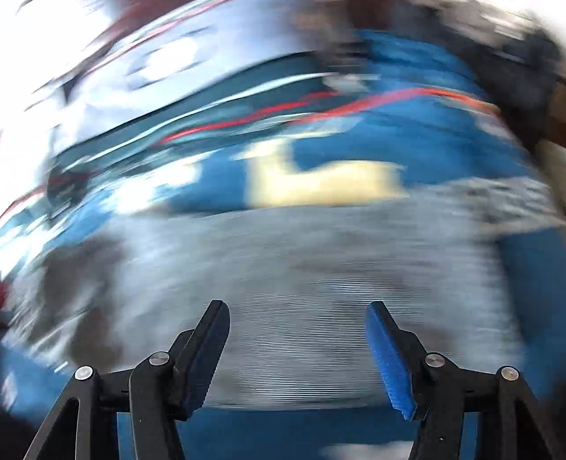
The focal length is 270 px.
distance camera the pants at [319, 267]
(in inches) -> Approximately 8.6 inches.
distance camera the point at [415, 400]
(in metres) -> Approximately 0.058 metres.
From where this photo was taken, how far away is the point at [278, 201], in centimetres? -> Approximately 28.0 centimetres.
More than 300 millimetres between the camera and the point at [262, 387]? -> No.
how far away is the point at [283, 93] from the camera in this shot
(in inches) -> Approximately 13.8 inches.
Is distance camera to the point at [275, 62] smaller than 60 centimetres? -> Yes.
